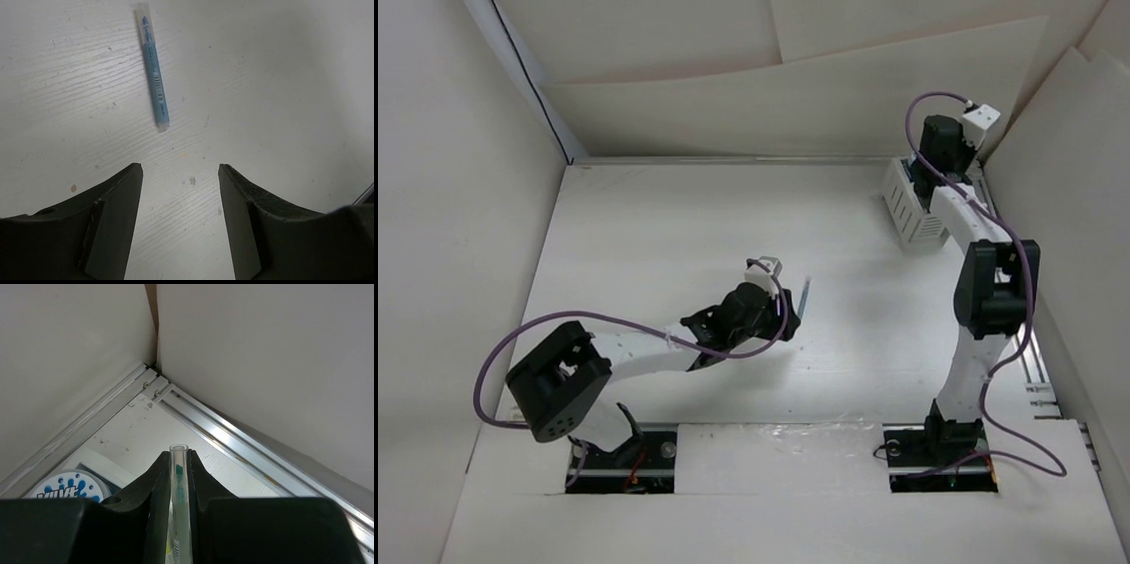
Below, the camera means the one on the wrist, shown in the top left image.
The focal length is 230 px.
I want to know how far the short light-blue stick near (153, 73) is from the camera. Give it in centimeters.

Close to 21.6 centimeters.

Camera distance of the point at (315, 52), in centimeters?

About 32.5 centimeters from the camera.

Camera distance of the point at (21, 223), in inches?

Its depth is about 1.7 inches.

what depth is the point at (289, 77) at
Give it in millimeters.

Looks like 299 millimeters.

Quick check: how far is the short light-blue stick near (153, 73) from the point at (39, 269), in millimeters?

Best guess: 189 millimeters.

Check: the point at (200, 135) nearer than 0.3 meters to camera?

yes

